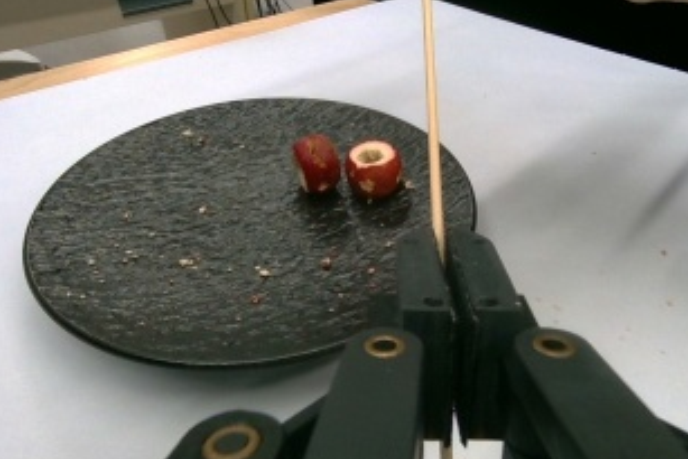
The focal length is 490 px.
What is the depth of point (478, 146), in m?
0.329
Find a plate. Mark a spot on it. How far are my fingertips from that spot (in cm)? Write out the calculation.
Where the fingertips would meet: at (431, 274), depth ≈ 11.4 cm
Plate: at (200, 269), depth ≈ 21.5 cm
Ahead = object depth - fingertip depth = 21.5 - 11.4 = 10.1 cm
Right of the fingertips ≈ -9.4 cm
Down from the fingertips ≈ 0.5 cm
Total distance = √(ahead² + right² + down²) = √(10.1² + (-9.4)² + 0.5²) = 13.8 cm
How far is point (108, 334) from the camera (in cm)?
17.3
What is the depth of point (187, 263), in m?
0.218
